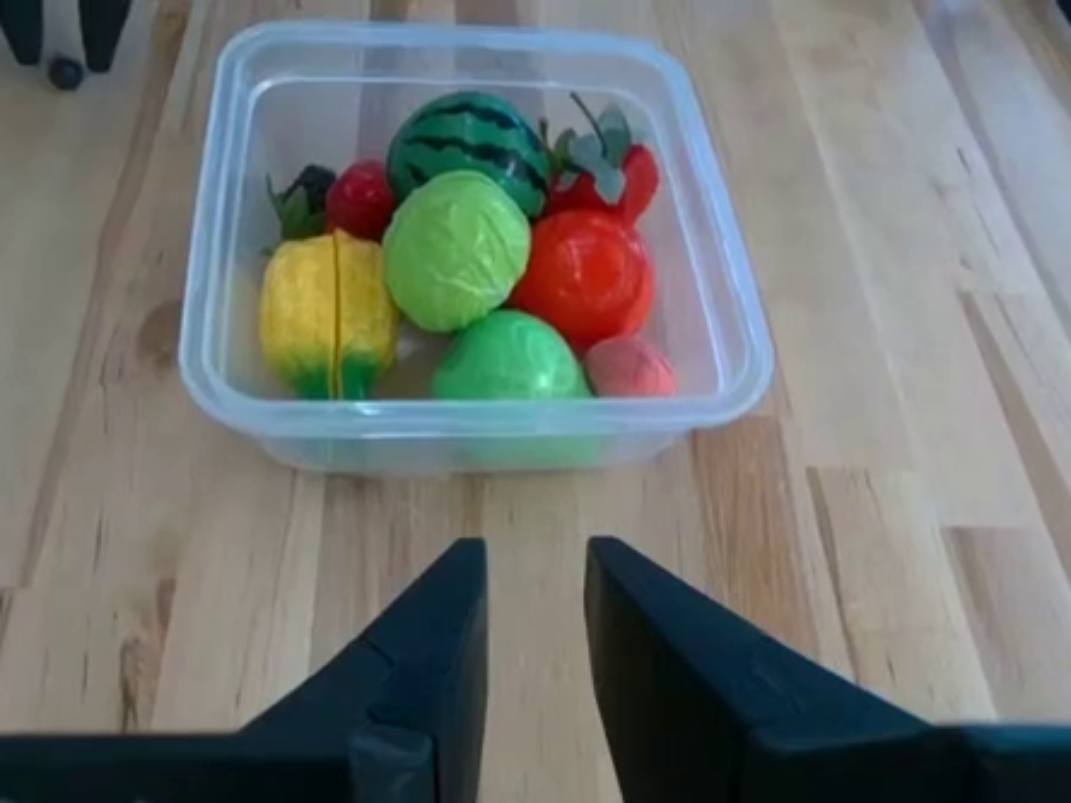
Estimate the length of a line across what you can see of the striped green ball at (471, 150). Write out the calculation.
Real size ≈ 5.9 cm
Edges: (391, 141), (551, 159)
Apparent size = √((551 − 391)² + (159 − 141)²) = 161 px
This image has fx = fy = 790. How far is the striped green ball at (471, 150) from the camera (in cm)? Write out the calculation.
Distance = focal length × real size / apparent size = 790 × 5.9 / 161 = 29.0 cm
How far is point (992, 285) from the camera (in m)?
0.36
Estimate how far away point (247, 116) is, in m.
0.28
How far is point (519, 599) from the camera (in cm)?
26.2
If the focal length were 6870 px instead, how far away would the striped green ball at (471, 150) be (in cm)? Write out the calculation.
Distance = focal length × real size / apparent size = 6870 × 5.9 / 161 = 251.8 cm
